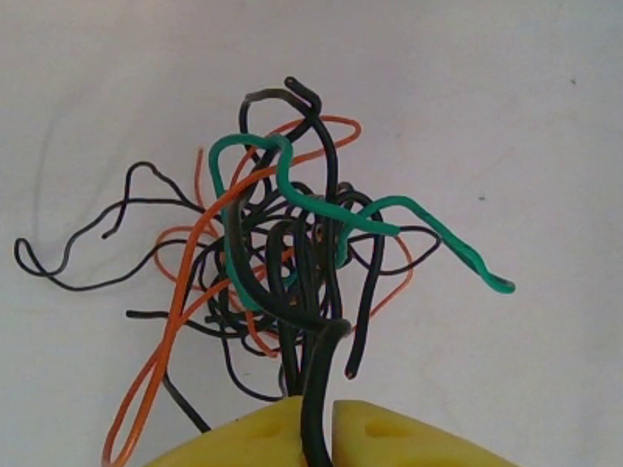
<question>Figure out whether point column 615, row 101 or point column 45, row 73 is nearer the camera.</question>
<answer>point column 45, row 73</answer>
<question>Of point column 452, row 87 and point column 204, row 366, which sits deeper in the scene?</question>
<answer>point column 452, row 87</answer>
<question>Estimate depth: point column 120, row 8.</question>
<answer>0.297 m</answer>
